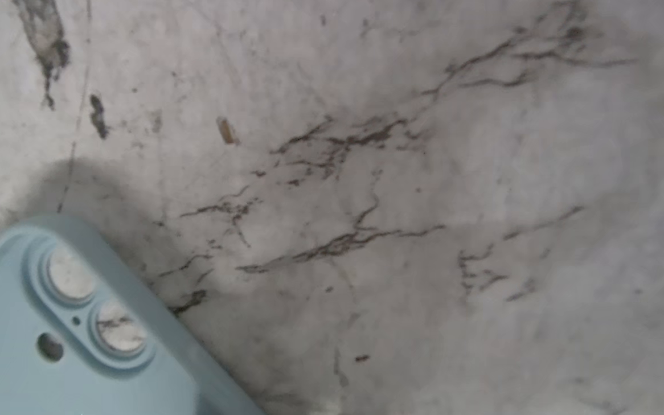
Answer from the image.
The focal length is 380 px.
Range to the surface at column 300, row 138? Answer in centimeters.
Roughly 8.6 centimetres.
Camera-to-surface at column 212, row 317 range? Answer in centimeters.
Roughly 9.0 centimetres.
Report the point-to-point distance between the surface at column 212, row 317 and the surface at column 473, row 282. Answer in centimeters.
Roughly 6.2 centimetres.
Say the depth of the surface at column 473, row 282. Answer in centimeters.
Roughly 9.2 centimetres.
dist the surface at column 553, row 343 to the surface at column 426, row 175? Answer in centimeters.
Roughly 4.7 centimetres.
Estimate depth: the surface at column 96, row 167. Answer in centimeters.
Roughly 8.4 centimetres.
